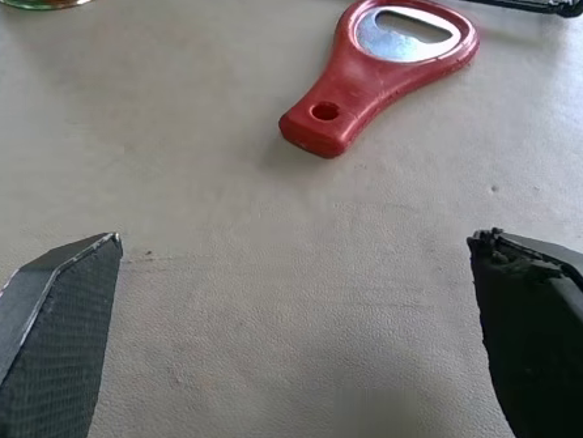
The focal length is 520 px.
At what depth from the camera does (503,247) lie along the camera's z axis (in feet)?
0.305

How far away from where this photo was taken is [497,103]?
0.160 m

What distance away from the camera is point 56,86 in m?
0.152

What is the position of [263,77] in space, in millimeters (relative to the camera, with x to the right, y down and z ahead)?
(-9, -44, 161)

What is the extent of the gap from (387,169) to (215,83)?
0.060m

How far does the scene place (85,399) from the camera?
0.083 m

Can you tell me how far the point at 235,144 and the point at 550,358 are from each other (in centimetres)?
9.2

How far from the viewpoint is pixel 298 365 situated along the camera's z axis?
0.335ft

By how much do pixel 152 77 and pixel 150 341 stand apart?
9.0 centimetres

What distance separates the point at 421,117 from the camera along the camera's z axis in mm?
154

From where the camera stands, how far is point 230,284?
0.369 feet

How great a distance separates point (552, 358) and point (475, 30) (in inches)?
5.38

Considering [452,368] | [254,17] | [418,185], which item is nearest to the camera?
[452,368]

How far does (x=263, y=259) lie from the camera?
4.62 inches

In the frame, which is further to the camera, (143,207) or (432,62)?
(432,62)

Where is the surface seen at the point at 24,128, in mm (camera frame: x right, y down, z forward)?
(-76, -26, 139)

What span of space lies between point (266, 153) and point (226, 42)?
5.6 centimetres

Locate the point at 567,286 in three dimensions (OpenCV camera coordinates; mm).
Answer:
(38, 9, 75)

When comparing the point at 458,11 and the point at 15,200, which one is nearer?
the point at 15,200

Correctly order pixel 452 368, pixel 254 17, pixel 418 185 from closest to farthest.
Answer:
1. pixel 452 368
2. pixel 418 185
3. pixel 254 17

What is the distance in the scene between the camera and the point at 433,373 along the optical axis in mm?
103
